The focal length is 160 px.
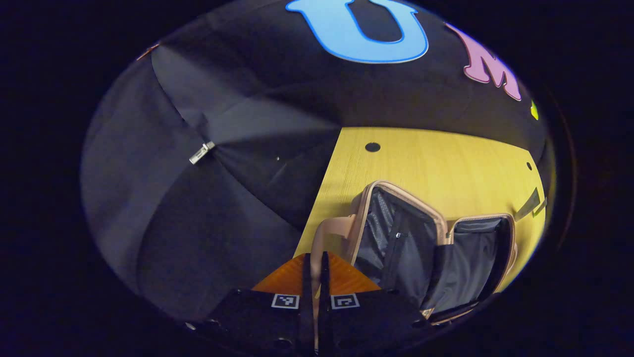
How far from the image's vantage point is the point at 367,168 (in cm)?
47.1

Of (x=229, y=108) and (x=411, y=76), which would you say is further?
(x=229, y=108)

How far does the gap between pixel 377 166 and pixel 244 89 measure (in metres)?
0.520

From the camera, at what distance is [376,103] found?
42.5 centimetres

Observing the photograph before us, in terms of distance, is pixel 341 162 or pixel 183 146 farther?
pixel 341 162

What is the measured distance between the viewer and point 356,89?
15.46 inches

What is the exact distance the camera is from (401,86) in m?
0.327

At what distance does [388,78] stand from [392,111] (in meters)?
0.149

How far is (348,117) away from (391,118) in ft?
0.515

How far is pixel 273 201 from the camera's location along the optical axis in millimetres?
601

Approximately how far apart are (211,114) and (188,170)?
0.722 feet

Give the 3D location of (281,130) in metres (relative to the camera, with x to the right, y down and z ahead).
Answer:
(-0.132, -0.212, 0.546)

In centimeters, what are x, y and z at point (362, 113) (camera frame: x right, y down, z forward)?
(15.9, -26.8, 49.3)

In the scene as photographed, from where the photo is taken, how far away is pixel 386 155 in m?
0.478

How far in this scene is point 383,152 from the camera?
1.600ft

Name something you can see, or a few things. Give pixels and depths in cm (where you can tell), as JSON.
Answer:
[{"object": "suitcase handle", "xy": [318, 240]}, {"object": "counter", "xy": [436, 163], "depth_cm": 40.1}, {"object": "metal clip", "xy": [201, 152], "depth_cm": 37.7}]

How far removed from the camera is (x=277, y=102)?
484 mm
